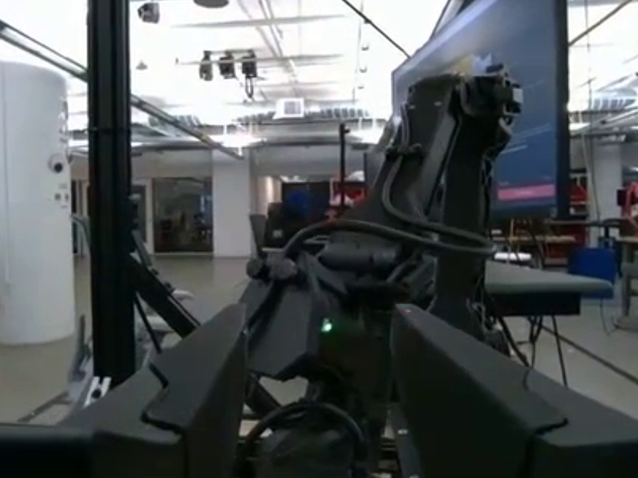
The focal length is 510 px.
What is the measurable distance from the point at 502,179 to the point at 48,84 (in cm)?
360.2

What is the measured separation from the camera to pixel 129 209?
52.1cm

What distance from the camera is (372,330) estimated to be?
0.331 metres

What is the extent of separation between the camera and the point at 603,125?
5.185 metres

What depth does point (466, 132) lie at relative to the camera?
496 millimetres

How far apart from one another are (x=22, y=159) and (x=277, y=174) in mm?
2382

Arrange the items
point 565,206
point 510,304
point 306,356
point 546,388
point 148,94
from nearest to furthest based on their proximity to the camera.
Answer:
point 546,388
point 306,356
point 565,206
point 510,304
point 148,94

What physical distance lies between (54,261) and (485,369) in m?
4.092

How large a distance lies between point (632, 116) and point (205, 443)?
6.040m

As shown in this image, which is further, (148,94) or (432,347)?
(148,94)

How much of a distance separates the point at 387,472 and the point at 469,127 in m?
0.344

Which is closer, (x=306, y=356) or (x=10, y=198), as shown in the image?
(x=306, y=356)

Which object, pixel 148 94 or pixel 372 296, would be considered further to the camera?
pixel 148 94

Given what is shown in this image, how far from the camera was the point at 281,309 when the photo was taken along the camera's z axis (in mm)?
298

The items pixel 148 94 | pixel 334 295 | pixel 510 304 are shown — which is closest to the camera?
pixel 334 295

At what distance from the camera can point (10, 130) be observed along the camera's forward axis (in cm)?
345.2

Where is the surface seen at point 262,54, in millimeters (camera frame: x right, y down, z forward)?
(-544, -1737, 4807)

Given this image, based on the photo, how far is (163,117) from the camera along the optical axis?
480.0cm

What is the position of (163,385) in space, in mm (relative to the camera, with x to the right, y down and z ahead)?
(-21, 19, 67)

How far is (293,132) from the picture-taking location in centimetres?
516.2

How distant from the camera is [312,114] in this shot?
5.132 meters

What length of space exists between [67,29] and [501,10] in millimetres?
3389

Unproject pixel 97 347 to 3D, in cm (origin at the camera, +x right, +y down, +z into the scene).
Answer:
(-23.1, 11.3, 51.7)
